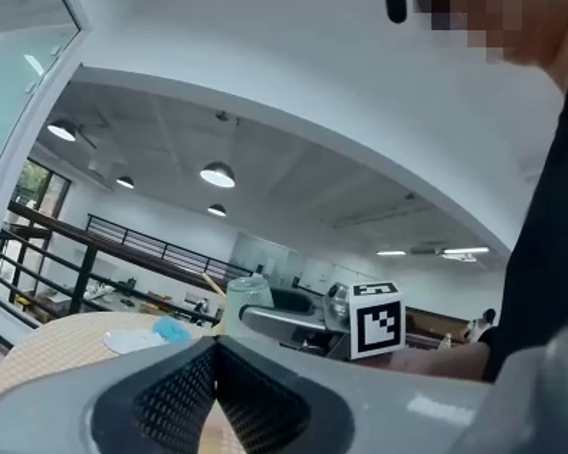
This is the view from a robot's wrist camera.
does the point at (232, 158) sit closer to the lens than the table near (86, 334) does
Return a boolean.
False
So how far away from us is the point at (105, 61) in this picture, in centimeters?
101 cm
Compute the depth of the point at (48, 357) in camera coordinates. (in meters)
0.26 m
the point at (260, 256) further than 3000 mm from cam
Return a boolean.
True
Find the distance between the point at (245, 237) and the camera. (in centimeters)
688 cm
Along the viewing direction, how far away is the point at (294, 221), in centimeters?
712 cm
